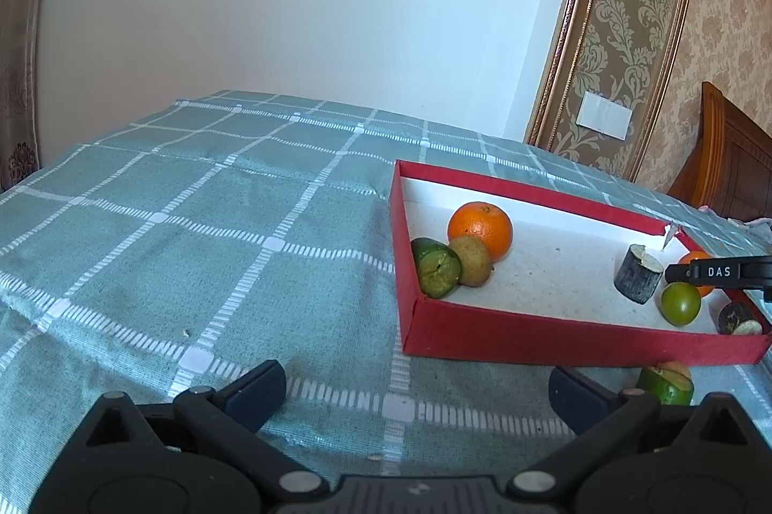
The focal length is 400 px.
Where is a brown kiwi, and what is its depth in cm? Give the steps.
Pixel: (472, 259)
Opposite edges: (465, 236), (480, 286)
Size in pixels = √((480 - 465)² + (286 - 236)²) = 52 px
Actual size ≈ 3.1 cm
Distance = focal length × actual size / size in pixels = 400 × 3.1 / 52 = 23.8 cm
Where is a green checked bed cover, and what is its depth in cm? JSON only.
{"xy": [161, 232], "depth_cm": 21.8}
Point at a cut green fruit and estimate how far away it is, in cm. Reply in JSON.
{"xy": [437, 267], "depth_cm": 21.0}
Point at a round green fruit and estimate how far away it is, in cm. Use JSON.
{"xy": [681, 304], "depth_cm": 25.2}
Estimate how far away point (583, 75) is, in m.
0.811
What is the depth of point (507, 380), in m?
0.184
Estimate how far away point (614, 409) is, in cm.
9.3
